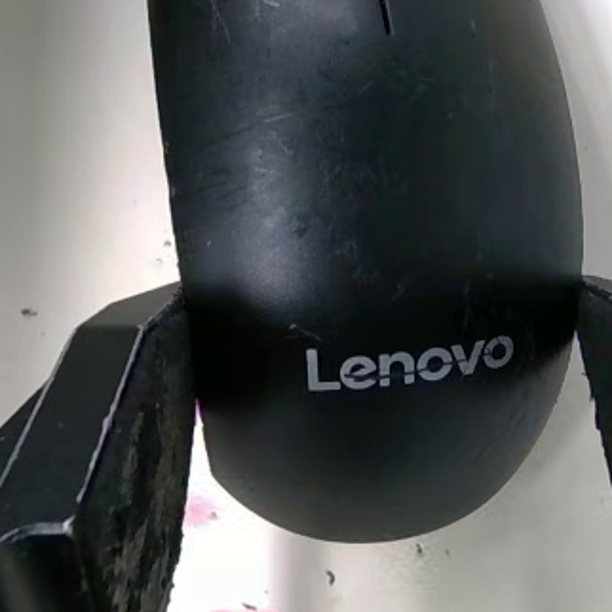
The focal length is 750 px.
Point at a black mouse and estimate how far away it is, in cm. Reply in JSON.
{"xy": [363, 113], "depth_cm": 9.9}
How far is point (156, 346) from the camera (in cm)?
8.4
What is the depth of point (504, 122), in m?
0.105
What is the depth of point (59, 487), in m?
0.061
